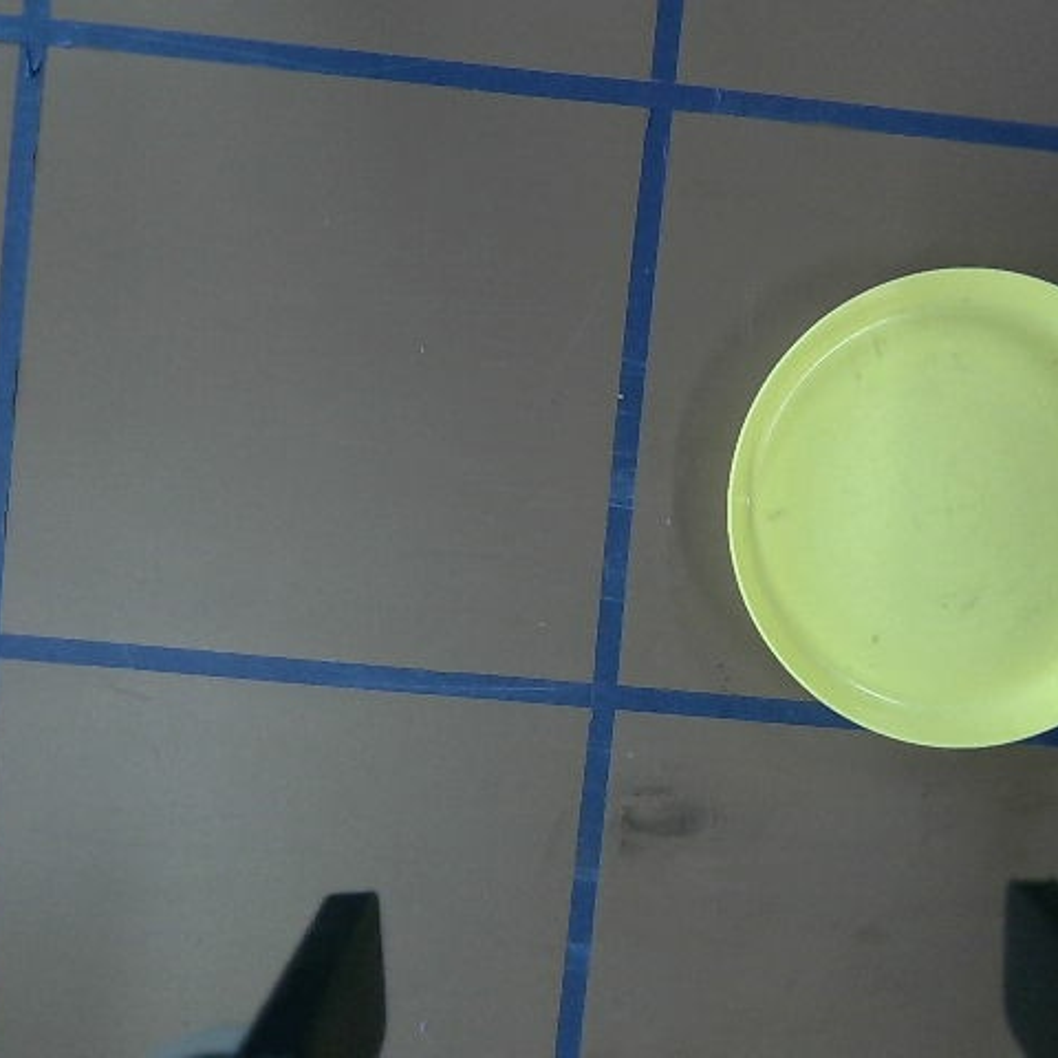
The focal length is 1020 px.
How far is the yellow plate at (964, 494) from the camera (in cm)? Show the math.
Real span ≈ 18.4 cm
Edges: (963, 270), (963, 746)
Span in pixels = 746 - 270 = 476 px
Distance = focal length · real span / span in pixels = 1020 · 18.4 / 476 = 39.4 cm
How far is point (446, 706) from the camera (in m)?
0.404
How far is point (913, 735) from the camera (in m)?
0.397
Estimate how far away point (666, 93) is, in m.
0.395
